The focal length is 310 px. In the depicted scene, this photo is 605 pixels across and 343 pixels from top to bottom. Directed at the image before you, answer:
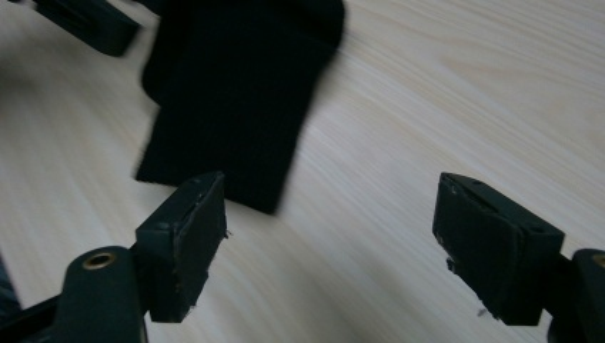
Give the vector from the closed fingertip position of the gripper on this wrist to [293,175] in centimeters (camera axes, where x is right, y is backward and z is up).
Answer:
(-1.3, -4.3, 0.5)

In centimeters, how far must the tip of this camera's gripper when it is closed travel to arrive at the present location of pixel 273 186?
4.6

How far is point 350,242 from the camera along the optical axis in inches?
5.38

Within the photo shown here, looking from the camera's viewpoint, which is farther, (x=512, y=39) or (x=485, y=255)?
(x=512, y=39)

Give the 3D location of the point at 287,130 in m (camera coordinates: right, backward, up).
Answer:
(-0.008, -0.167, 0.022)

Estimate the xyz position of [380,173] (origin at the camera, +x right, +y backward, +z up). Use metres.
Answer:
(0.038, -0.151, -0.001)

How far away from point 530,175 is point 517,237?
102 mm

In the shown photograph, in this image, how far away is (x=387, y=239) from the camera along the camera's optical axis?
0.136 meters

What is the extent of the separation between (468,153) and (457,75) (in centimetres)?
5.3

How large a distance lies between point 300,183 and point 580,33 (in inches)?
7.53

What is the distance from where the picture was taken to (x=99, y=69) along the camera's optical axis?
206 mm

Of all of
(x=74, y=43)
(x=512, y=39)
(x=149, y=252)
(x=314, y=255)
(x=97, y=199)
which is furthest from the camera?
(x=74, y=43)

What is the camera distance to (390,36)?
0.197m

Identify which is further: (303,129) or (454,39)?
(454,39)

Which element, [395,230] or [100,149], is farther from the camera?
[100,149]

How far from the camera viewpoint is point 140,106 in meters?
0.186

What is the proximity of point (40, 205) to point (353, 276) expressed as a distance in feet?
0.532

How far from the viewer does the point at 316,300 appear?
0.415ft

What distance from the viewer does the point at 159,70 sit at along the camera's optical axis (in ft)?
0.629

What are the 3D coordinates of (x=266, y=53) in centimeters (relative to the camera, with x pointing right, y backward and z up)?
(-2.1, -18.5, 7.0)

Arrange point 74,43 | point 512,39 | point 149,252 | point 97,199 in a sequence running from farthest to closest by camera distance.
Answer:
point 74,43 → point 512,39 → point 97,199 → point 149,252

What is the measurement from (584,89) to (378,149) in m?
0.117

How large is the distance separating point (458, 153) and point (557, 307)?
100mm

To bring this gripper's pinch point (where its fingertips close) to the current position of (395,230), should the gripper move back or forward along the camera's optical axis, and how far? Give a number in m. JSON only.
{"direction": "forward", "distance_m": 0.025}

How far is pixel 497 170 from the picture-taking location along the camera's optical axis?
0.147m

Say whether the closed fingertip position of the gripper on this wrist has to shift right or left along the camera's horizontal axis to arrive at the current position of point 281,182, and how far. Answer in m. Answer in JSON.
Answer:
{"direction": "left", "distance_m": 0.019}

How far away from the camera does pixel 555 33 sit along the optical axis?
0.186 metres
